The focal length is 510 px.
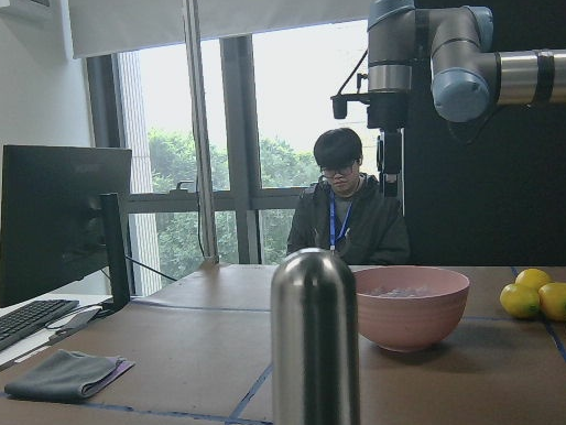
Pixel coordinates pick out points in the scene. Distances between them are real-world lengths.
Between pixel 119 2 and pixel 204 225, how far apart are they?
1.782 metres

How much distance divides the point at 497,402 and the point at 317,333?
54.9cm

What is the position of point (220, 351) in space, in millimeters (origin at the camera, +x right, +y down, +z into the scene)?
(-96, 216, 791)

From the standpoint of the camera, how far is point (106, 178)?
4.288 feet

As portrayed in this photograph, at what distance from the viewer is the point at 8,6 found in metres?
2.313

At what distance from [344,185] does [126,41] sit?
1425 millimetres

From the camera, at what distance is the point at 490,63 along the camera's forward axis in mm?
721

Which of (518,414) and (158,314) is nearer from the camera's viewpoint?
(518,414)

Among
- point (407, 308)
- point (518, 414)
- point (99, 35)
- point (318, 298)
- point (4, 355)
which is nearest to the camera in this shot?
point (318, 298)

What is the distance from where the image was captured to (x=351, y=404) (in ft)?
0.409

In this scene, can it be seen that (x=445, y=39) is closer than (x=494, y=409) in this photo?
No

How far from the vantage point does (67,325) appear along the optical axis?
120.9 cm

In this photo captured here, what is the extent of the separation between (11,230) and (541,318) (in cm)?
96.7

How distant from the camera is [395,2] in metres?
0.823

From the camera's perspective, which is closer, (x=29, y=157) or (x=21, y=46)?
(x=29, y=157)

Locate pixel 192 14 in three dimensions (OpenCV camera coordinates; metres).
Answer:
(-0.245, -0.533, 1.389)

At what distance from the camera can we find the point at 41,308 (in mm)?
1404

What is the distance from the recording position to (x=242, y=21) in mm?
2500

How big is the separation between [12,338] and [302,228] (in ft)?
4.255

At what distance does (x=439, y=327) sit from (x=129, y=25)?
2.491 meters

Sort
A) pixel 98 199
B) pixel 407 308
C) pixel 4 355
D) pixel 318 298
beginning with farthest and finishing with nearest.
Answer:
1. pixel 98 199
2. pixel 4 355
3. pixel 407 308
4. pixel 318 298

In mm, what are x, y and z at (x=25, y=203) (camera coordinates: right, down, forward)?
(-506, -18, 1008)

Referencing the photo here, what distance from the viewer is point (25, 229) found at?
1015 mm
